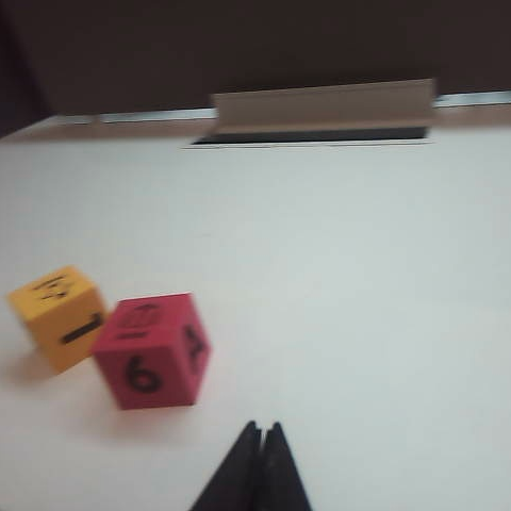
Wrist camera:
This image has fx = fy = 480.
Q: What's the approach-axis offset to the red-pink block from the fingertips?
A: 5.7 inches.
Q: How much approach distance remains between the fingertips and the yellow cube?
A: 7.9 inches.
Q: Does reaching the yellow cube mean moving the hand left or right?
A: Left.
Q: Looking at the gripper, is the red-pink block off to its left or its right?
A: Left.
